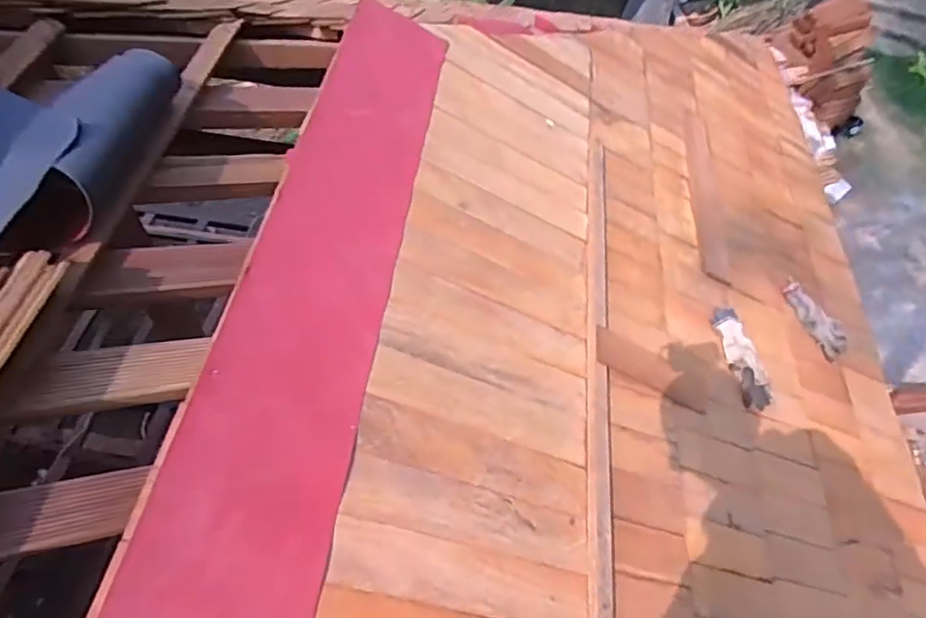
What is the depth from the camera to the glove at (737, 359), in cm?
121.6
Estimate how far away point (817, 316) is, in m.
1.42
